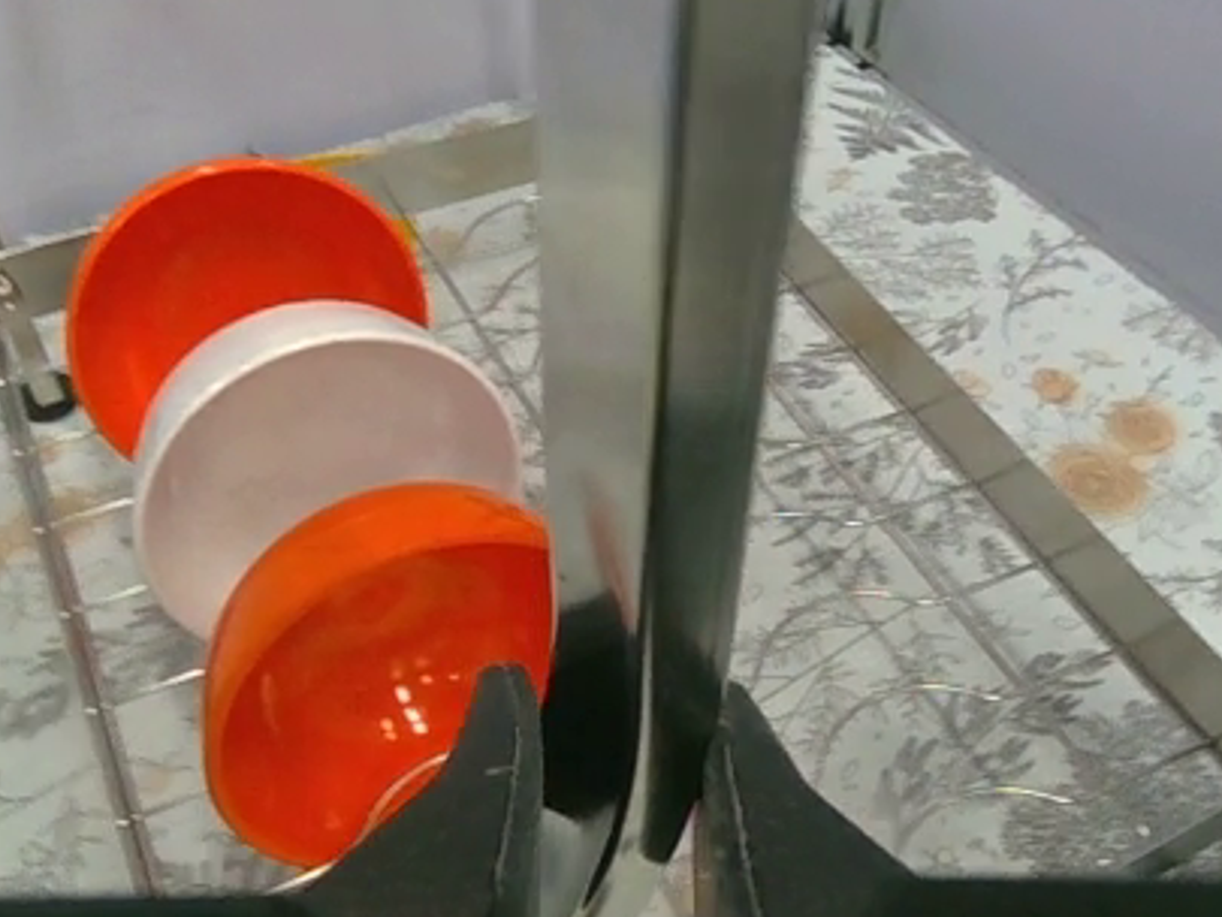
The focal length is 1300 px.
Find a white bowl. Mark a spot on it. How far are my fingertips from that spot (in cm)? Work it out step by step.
Where the fingertips would meet: at (644, 687), depth ~ 14.9 cm
White bowl: at (315, 405), depth ~ 34.0 cm
Ahead = object depth - fingertip depth = 34.0 - 14.9 = 19.1 cm
Right of the fingertips ~ -8.9 cm
Down from the fingertips ~ -5.0 cm
Total distance = sqrt(ahead**2 + right**2 + down**2) = sqrt(19.1**2 + (-8.9)**2 + (-5.0)**2) = 21.7 cm
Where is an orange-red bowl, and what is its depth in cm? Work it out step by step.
Position in the image: (245, 236)
Edge pixels: (68, 352), (382, 211)
Apparent span = sqrt((382 - 68)**2 + (352 - 211)**2) = 344 px
True span ~ 9.9 cm
Depth = focal length * true span / apparent span = 1300 * 9.9 / 344 = 37.4 cm
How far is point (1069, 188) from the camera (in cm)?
69.0
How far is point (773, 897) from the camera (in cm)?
8.2
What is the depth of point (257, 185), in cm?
37.9
